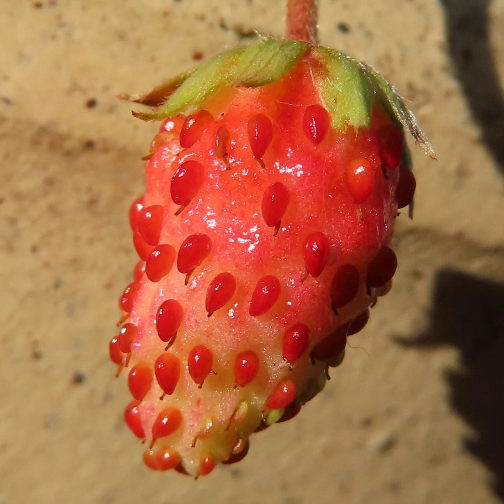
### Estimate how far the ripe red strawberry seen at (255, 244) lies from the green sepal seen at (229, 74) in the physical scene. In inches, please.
0.2 in

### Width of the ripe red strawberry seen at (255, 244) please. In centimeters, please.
0.9 cm

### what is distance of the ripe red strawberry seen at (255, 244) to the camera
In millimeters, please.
27 mm

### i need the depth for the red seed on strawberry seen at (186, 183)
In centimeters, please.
2.7 cm

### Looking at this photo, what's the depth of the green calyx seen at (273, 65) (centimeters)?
2.7 cm

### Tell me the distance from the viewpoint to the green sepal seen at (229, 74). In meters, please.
0.027 m

